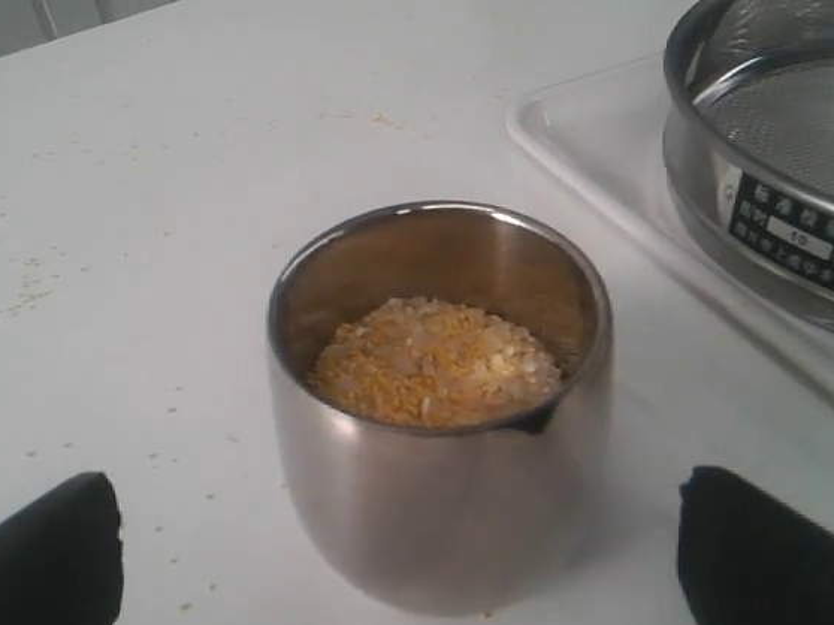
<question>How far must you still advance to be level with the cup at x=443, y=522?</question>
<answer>2.0 centimetres</answer>
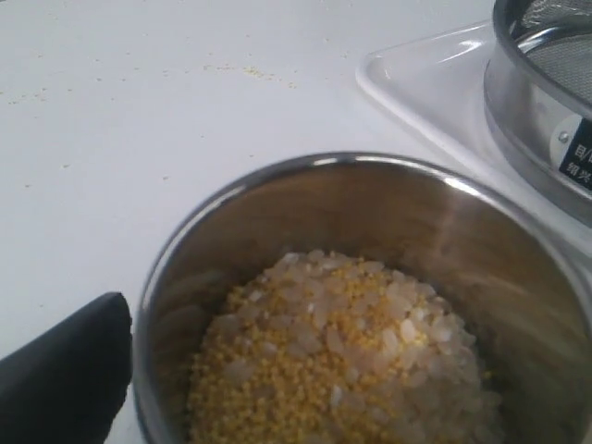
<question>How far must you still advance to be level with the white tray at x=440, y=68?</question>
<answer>17.8 centimetres</answer>
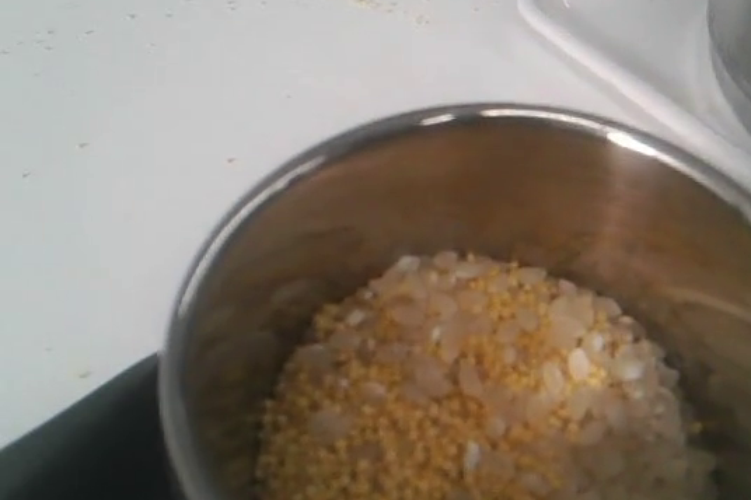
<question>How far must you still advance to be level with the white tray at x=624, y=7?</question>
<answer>17.4 centimetres</answer>
